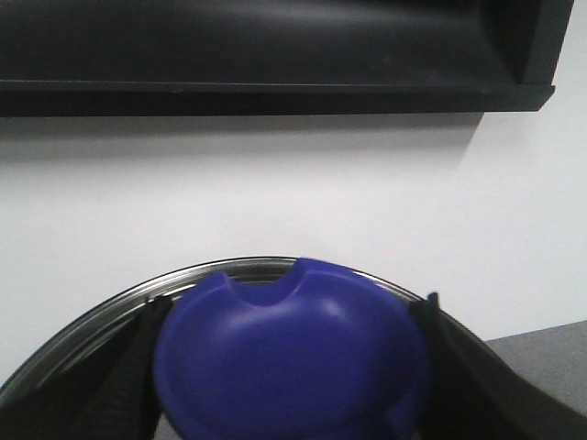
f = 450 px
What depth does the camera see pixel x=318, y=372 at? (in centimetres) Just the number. 9.8
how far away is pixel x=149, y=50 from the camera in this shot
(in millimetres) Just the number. 298
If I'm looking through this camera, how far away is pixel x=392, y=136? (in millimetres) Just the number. 439
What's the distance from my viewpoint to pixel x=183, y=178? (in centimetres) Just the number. 38.4
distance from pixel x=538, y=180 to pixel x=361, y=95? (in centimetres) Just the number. 28.7
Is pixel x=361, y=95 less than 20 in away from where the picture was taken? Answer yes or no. Yes
